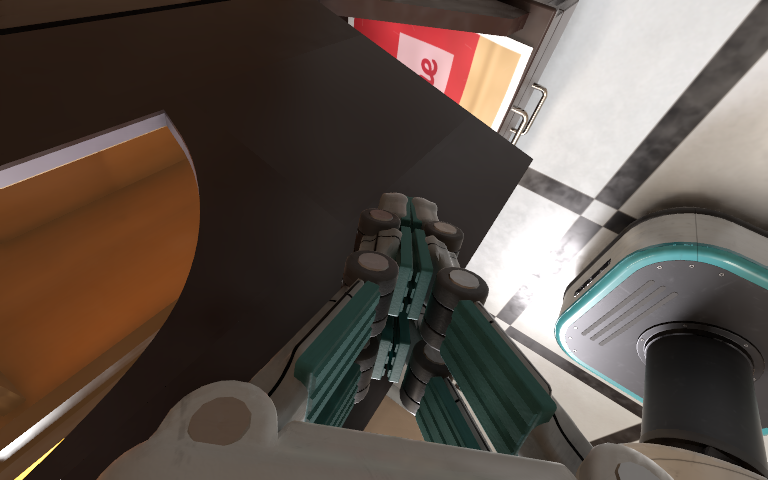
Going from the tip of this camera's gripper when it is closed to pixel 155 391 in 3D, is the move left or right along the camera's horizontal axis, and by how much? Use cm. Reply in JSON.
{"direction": "left", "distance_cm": 8.6}

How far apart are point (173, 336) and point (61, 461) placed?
0.145 feet

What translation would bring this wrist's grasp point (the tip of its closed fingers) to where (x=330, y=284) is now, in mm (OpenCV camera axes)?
(-32, 13, 18)

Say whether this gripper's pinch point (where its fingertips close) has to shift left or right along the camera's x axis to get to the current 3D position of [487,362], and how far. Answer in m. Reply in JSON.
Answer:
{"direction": "right", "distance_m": 0.017}

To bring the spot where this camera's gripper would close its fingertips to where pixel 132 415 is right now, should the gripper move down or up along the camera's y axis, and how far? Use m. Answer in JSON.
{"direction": "down", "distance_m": 0.050}

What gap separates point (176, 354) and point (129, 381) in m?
0.02

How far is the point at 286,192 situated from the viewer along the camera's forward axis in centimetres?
18.8

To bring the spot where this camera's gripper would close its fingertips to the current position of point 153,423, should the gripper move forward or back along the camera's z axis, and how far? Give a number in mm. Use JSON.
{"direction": "back", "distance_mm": 33}

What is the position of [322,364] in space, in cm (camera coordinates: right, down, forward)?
(-1.1, 2.3, 6.3)

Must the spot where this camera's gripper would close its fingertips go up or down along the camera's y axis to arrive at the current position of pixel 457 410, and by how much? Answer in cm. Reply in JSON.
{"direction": "down", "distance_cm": 3.7}

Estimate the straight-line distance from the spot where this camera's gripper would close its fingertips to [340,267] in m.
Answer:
0.04

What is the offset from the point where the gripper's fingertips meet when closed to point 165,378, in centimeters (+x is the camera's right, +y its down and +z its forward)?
(-8.4, 4.1, -2.5)

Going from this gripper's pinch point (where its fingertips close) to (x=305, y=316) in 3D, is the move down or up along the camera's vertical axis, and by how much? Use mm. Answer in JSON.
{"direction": "down", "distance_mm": 25}

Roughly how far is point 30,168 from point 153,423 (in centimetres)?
13.0

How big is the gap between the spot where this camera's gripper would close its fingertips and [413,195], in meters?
0.08

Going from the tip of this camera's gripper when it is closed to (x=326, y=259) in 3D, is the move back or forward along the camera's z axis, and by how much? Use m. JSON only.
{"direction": "forward", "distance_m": 0.025}

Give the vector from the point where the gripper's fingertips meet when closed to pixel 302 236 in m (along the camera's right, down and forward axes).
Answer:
(-0.048, -0.011, 0.028)

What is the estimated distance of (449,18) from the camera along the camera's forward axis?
373 millimetres

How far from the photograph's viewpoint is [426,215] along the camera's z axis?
0.13 metres

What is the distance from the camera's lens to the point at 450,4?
383mm
